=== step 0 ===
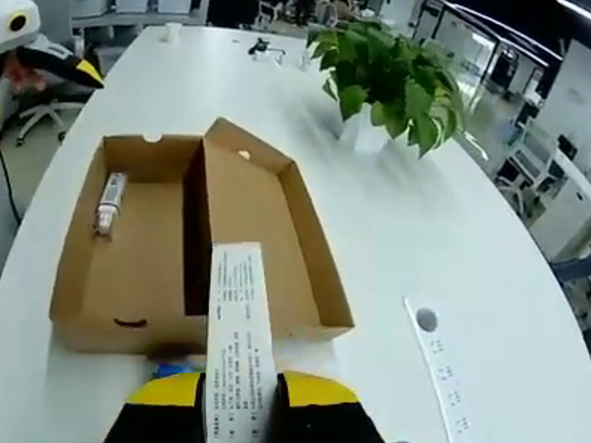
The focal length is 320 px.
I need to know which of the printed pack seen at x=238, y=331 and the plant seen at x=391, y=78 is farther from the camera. The plant lies farther out.
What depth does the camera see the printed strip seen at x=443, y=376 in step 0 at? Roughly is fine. The camera is 0.36m from the printed strip seen at x=443, y=376 in step 0.
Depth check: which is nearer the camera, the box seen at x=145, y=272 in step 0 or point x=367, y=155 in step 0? The box seen at x=145, y=272 in step 0 is closer to the camera.
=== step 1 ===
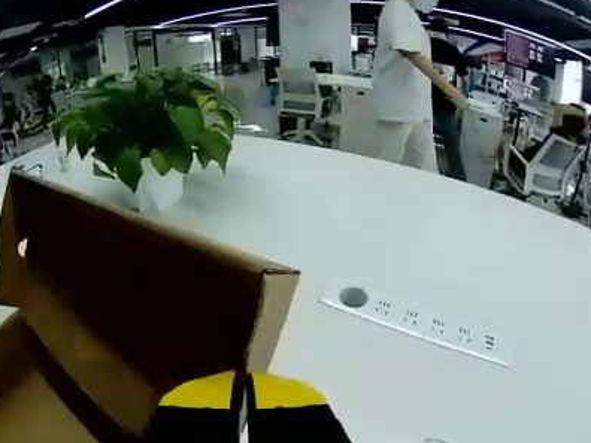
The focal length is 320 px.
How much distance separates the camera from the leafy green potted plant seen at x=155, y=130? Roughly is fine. It's 0.50m away.
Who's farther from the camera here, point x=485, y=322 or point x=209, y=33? It would be point x=209, y=33.
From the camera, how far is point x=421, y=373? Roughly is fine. I'd say 0.32m.
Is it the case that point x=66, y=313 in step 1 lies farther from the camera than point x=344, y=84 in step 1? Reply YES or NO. NO
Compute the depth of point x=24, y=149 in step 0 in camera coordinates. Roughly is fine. 1.45m.
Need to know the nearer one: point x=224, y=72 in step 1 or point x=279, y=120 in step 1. Point x=279, y=120 in step 1 is closest.
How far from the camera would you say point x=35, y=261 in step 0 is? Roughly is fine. The camera is 0.30m from point x=35, y=261 in step 0.
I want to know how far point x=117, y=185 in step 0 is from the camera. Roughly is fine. Maybe 0.40m.
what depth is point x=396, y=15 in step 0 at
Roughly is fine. 5.29m from the camera.
